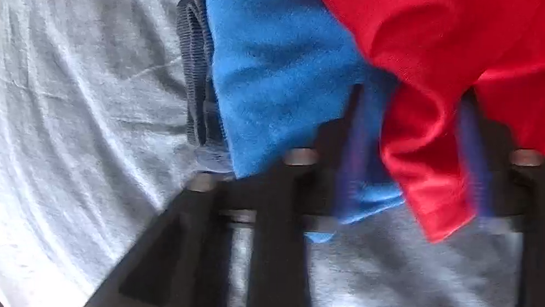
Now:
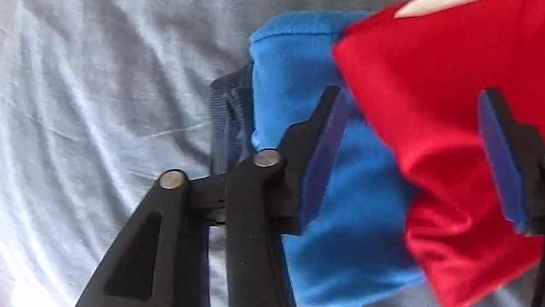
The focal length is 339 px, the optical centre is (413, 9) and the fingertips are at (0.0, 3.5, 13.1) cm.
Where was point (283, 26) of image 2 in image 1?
out of view
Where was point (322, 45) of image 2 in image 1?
out of view
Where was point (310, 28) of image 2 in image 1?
out of view
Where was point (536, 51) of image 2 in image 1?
out of view
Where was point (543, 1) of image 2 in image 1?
out of view
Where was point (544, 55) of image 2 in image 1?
out of view
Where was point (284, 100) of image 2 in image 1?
out of view
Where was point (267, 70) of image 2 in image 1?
out of view
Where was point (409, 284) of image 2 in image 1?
[387, 204]
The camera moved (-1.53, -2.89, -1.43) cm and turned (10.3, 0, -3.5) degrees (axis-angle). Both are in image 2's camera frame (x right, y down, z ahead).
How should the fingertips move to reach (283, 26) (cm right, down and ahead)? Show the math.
In image 1: out of view, so can't triangulate
Estimated depth ≈ 14.3 cm
Right of the camera ≈ -5.8 cm
Down from the camera ≈ 0.7 cm
From the fingertips = (right, down, depth) − fingertips = (-5.8, 0.7, 14.3) − (0.0, 3.5, 13.1) = (-5.8, -2.8, 1.2) cm
Would the fingertips close on that exact spot? no
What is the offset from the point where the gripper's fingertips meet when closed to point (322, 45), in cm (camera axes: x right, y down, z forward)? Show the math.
In image 1: out of view, so can't triangulate
Estimated depth ≈ 14.6 cm
Right of the camera = (x − centre x) × depth / focal length = (322 − 413) × 14.6 / 339 = -3.9 cm
Down from the camera = (y − centre y) × depth / focal length = (45 − 9) × 14.6 / 339 = 1.6 cm
From the fingertips = (right, down, depth) − fingertips = (-3.9, 1.6, 14.6) − (0.0, 3.5, 13.1) = (-3.9, -1.9, 1.5) cm
Would the fingertips close on that exact spot? no
